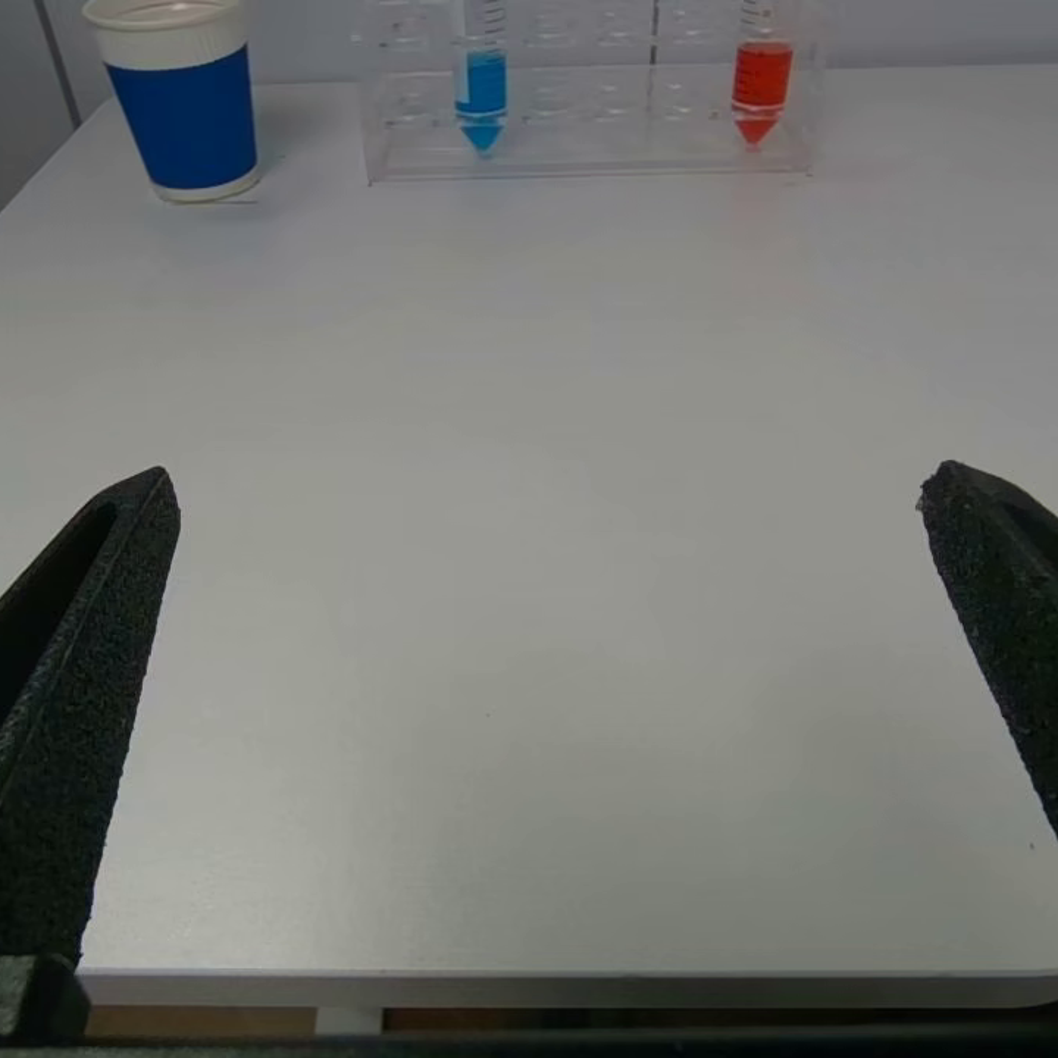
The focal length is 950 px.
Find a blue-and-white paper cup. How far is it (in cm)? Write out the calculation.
Pixel: (199, 105)
Opposite edges: (120, 103), (250, 91)
Size in pixels = sqrt((250 - 120)**2 + (103 - 91)**2) = 131 px
Real size ~ 6.5 cm
Distance = focal length * real size / size in pixels = 950 * 6.5 / 131 = 47.1 cm
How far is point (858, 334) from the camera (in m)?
0.38
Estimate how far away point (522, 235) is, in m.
0.46
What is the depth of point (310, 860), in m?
0.23
